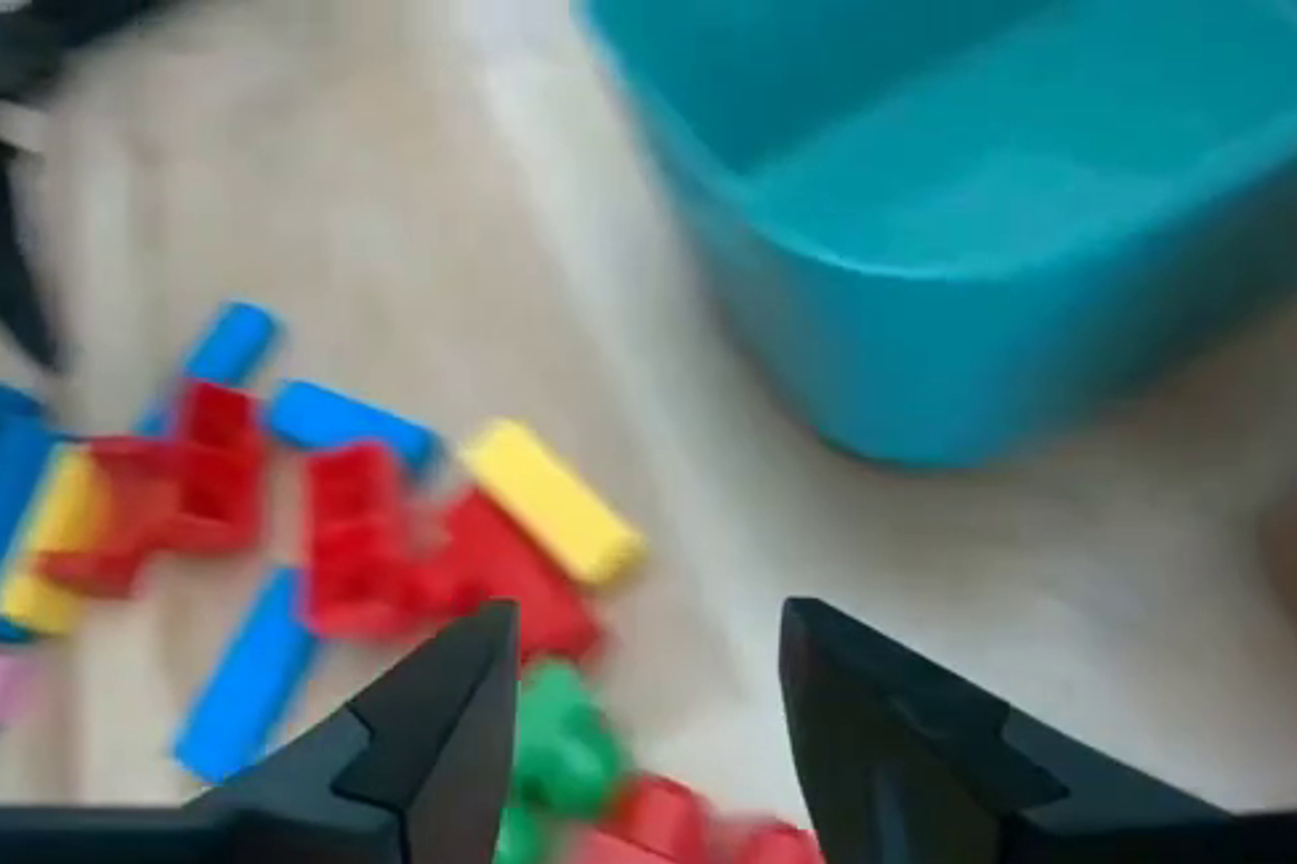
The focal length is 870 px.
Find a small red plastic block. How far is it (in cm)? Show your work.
Position in the image: (354, 477)
Opposite edges: (358, 445), (358, 636)
Size in pixels = 636 - 445 = 191 px
True size ≈ 6.6 cm
Depth = focal length · true size / size in pixels = 870 · 6.6 / 191 = 30.1 cm
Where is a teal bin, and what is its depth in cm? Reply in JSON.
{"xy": [1003, 187], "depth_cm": 31.6}
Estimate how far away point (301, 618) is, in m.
0.277
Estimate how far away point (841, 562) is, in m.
0.273
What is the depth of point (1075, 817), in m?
0.056
